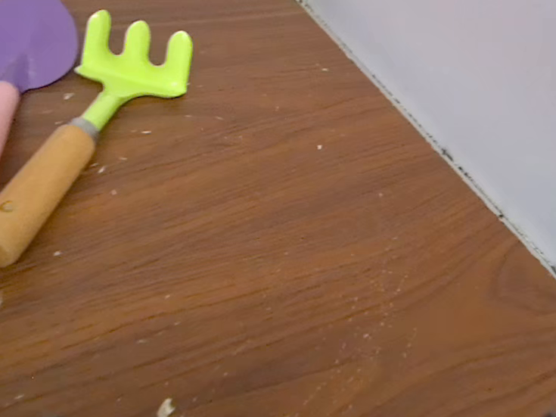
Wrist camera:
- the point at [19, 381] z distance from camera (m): 0.216
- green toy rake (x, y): [136, 65]
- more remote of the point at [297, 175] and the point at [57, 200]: point at [297, 175]
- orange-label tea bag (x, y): not in view
